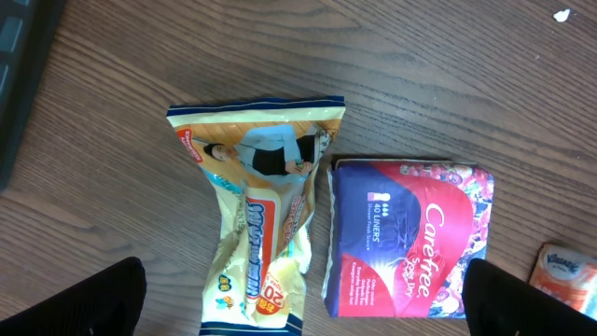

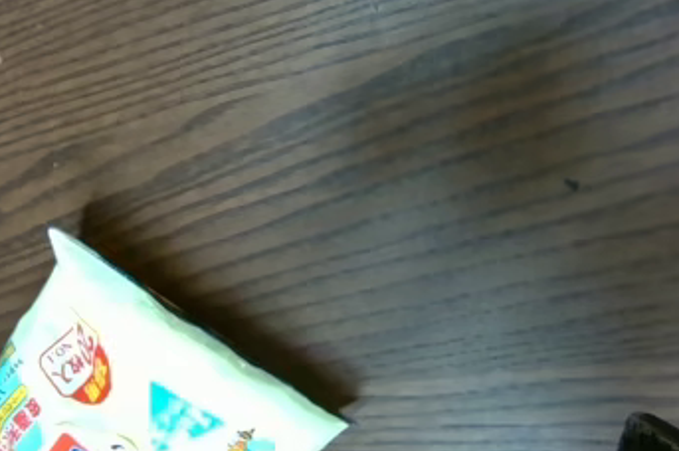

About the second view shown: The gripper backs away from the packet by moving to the right.
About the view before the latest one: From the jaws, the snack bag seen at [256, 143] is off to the left as seen in the photo.
